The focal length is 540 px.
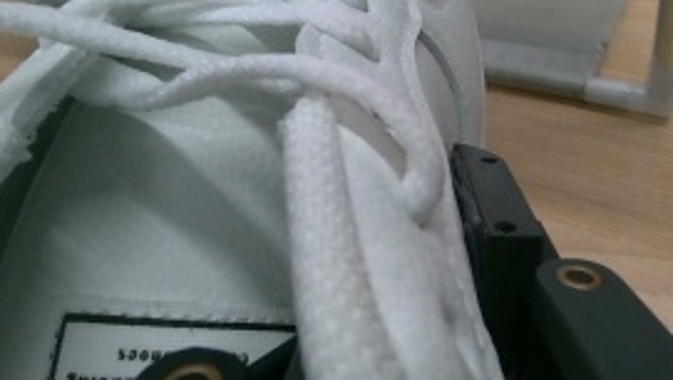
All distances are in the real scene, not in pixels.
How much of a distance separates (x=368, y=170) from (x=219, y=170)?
0.034 m

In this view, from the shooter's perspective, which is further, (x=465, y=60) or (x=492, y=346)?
(x=465, y=60)

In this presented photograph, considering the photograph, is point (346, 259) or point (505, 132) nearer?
point (346, 259)

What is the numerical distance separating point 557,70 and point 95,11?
0.661ft

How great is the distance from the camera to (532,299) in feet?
0.238

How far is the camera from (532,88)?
0.783ft

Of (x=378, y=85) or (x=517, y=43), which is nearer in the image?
(x=378, y=85)

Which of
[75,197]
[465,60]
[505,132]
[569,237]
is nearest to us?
[75,197]

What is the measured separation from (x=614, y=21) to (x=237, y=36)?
0.729ft

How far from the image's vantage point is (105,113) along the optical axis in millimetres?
102

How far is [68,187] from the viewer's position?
0.103m

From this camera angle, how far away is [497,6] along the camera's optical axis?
0.917 feet

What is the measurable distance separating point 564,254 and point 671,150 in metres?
0.064

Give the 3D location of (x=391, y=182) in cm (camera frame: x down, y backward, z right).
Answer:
(-0.1, -7.4, 0.8)

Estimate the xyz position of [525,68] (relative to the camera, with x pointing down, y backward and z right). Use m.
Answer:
(-0.057, -0.243, 0.089)

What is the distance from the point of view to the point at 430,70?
11.3cm

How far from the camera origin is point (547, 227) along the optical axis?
0.201 meters

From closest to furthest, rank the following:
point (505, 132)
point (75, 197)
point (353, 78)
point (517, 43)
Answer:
1. point (353, 78)
2. point (75, 197)
3. point (505, 132)
4. point (517, 43)

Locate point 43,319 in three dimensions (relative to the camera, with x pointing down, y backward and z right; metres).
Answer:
(0.022, -0.099, -0.050)

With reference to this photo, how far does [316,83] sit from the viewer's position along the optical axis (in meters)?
0.081

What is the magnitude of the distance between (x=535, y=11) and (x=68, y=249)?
248 mm

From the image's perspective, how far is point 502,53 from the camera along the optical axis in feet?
0.839

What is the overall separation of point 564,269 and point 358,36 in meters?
0.049
